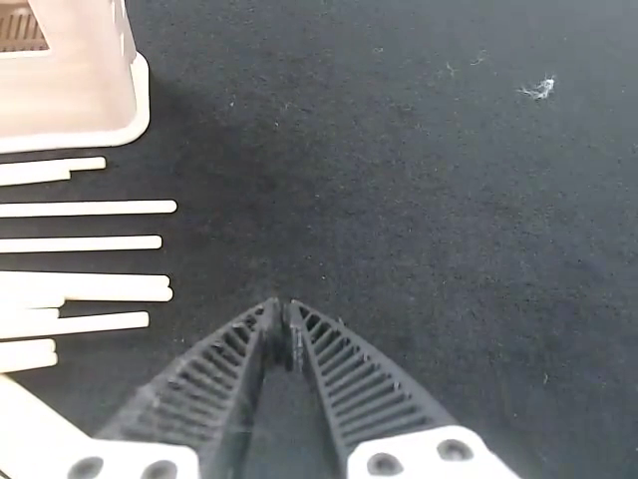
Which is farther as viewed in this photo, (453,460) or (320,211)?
(320,211)

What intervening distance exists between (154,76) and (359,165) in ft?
0.403

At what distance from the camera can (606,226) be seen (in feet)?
0.738

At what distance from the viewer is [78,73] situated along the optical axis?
205 mm

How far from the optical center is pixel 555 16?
0.302 m

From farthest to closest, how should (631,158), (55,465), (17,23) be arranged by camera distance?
1. (631,158)
2. (17,23)
3. (55,465)

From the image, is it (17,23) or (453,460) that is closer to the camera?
(453,460)

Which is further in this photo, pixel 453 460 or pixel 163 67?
pixel 163 67

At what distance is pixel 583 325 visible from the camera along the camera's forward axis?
7.80 inches

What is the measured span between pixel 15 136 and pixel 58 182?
3.5 cm

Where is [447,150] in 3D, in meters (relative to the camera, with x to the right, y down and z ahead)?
(0.070, -0.043, 0.236)

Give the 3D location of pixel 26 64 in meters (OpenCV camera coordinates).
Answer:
(-0.125, -0.074, 0.197)

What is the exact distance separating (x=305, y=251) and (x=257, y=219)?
0.028m

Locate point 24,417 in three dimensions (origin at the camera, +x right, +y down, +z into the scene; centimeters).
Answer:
(-10.8, 6.9, 17.0)

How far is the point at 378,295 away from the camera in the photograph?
7.96 inches

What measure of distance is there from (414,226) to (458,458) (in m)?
0.146

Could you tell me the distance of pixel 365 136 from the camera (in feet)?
0.780

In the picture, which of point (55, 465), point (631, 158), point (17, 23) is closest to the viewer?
point (55, 465)

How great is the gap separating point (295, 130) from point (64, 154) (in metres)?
0.116

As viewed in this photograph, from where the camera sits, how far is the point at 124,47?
0.216m

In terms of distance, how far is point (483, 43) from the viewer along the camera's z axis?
27.7 centimetres

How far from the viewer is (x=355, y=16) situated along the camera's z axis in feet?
0.925

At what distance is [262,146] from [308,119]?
0.098 feet
